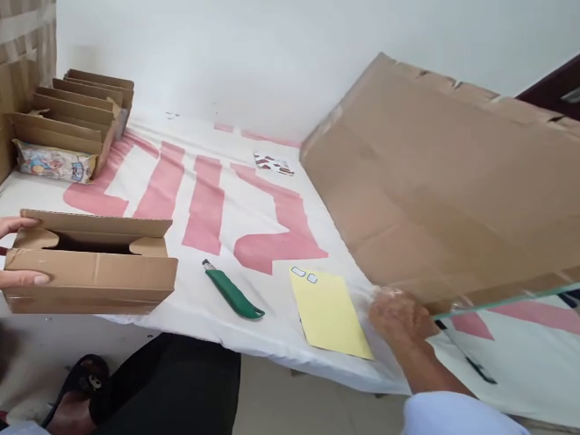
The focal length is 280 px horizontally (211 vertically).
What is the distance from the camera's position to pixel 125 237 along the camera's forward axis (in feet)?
1.115

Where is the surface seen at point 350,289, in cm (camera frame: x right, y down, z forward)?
(11.1, 20.0, 72.1)

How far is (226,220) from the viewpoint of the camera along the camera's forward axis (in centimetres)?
70.6

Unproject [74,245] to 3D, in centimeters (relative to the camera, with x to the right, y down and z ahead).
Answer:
(-27.2, 5.4, 30.8)

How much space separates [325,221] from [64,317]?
0.862 metres

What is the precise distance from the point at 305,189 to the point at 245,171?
197 millimetres

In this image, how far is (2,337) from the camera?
0.511 meters

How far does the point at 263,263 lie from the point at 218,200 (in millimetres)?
244

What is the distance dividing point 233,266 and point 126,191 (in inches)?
13.24

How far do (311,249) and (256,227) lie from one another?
13.8cm

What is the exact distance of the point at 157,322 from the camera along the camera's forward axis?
0.407 meters

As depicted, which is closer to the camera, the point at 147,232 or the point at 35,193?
the point at 147,232

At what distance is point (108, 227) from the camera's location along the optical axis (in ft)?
1.039

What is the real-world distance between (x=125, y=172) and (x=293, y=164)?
2.074ft

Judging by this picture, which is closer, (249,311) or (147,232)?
(147,232)

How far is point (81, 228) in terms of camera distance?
0.962ft

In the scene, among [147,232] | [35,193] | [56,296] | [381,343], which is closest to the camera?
[56,296]

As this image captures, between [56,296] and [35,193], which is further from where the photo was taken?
[35,193]

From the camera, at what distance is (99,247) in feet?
1.076

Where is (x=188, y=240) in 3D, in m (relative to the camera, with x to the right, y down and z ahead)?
(-0.195, 0.066, 0.590)

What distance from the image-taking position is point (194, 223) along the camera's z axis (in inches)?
25.01

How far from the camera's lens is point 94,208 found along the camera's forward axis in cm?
50.7

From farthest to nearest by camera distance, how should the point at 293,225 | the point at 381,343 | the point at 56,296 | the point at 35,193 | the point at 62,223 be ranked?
the point at 293,225 > the point at 381,343 > the point at 35,193 > the point at 62,223 > the point at 56,296
